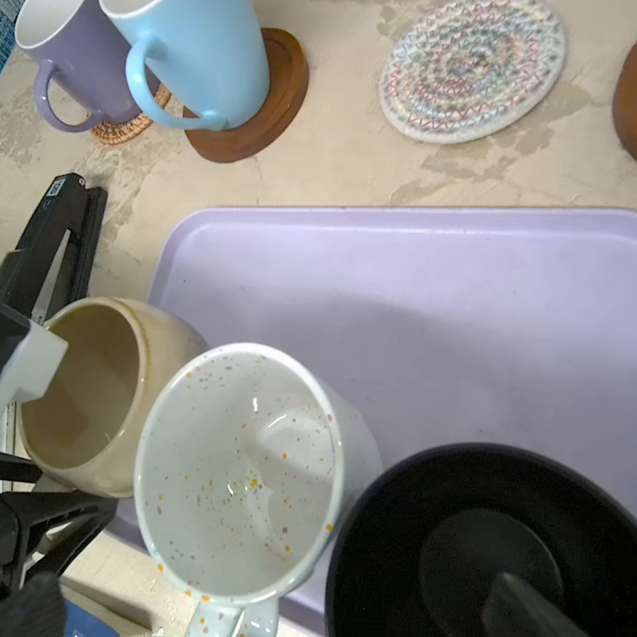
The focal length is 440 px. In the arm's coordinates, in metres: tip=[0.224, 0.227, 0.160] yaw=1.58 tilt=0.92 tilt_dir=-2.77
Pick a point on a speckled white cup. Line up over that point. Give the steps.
Speckled white cup: pixel (239, 464)
Spot straight below the gripper: (332, 586)
Gap right in the image ≈ -0.078 m
Gap up in the image ≈ 0.050 m
Image right, in the arm's axes = (cos(yaw), sin(yaw)) = (cos(1.58), sin(1.58)) = (-0.009, 1.000)
Image up, in the arm's axes = (-sin(yaw), cos(yaw)) = (-1.000, -0.009)
Move = gap right × image right + gap up × image up = -0.078 × (-0.009, 1.000) + 0.050 × (-1.000, -0.009) = (-0.049, -0.078) m
Goal = tip + move = (0.224, 0.227) + (-0.049, -0.078) = (0.175, 0.149) m
Length of the move = √((-0.049)² + (-0.078)²) = 0.092 m
Lined up before the move (within 0.02 m)? 0.092 ≥ 0.02, so no
